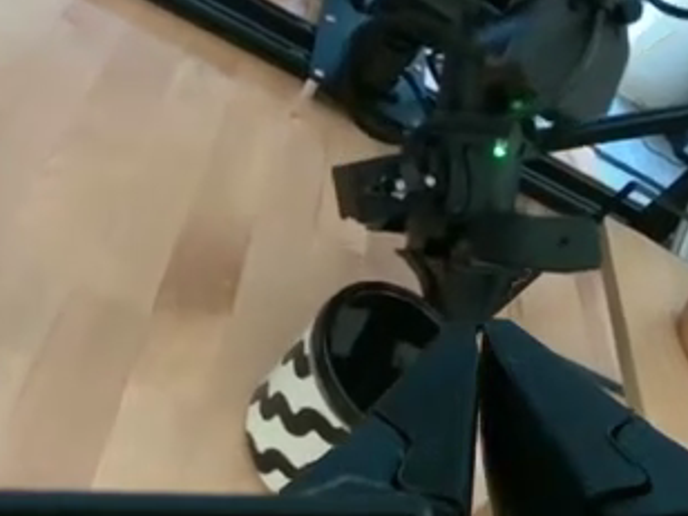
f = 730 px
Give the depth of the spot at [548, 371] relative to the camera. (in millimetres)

83

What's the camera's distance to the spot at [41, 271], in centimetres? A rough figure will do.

44

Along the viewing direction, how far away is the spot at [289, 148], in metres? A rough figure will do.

0.63

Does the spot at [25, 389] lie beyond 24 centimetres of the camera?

yes

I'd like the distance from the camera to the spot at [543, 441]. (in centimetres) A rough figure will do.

7

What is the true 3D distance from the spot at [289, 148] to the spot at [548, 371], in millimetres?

566

